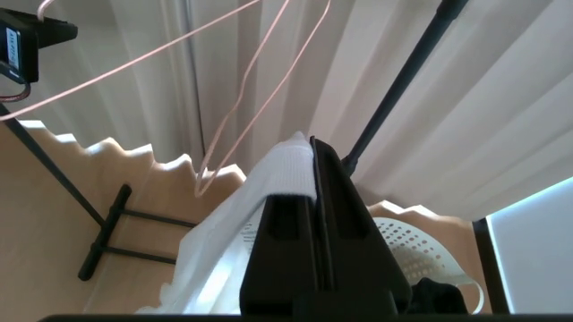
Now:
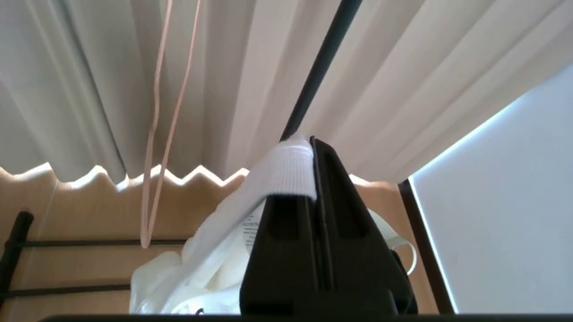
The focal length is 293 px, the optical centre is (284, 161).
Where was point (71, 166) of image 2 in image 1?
[166, 150]
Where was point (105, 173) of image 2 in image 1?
[189, 162]
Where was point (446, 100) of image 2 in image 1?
[542, 136]
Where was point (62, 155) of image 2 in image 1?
[161, 139]
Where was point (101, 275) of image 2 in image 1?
[174, 250]
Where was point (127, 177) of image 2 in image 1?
[207, 169]
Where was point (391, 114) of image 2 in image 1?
[473, 143]
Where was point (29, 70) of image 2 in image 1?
[152, 70]
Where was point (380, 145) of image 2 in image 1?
[456, 175]
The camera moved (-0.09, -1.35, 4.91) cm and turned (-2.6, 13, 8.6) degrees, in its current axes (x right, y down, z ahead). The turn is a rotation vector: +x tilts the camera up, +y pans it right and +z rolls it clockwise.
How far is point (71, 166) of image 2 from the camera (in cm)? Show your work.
Match in image 1: (166, 150)
Lens distortion: small
Corrected for the turn = (166, 150) rotated by (2.6, -13, -8.6) degrees = (78, 160)
Disparity in x = 78 - 71 = 7 px, too small to triangulate
Depth ≈ 112.0 cm
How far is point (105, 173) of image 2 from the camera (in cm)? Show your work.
Match in image 1: (189, 162)
Lens distortion: small
Corrected for the turn = (189, 162) rotated by (2.6, -13, -8.6) degrees = (109, 169)
Disparity in x = 109 - 105 = 4 px, too small to triangulate
Depth ≈ 125.0 cm
